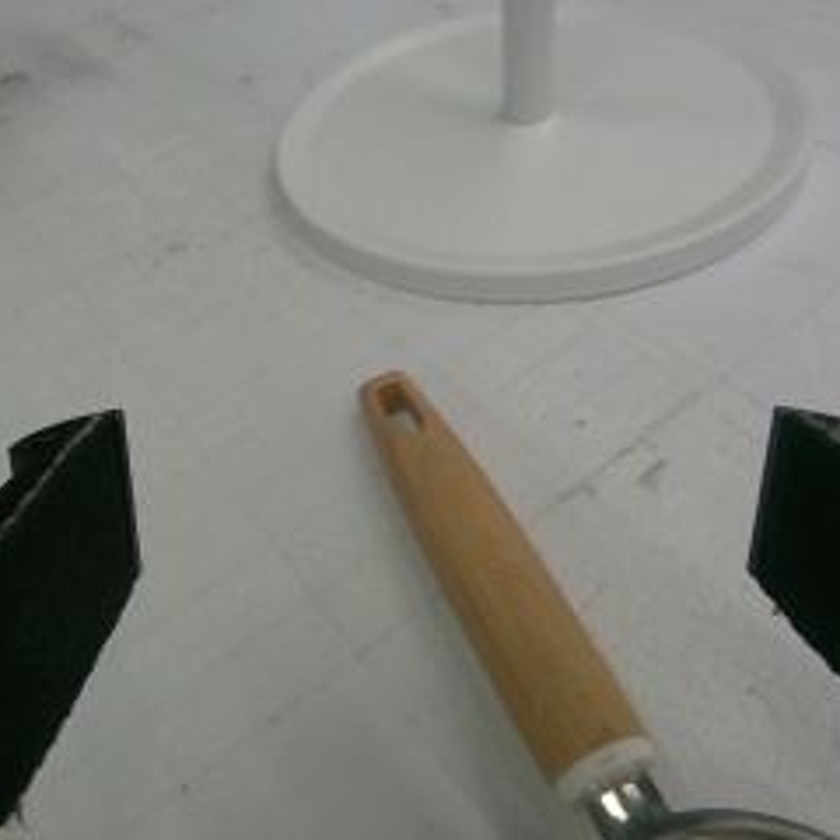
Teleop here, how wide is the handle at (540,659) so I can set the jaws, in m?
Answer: ~0.021 m
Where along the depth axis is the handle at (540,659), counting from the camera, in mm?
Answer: ~148 mm
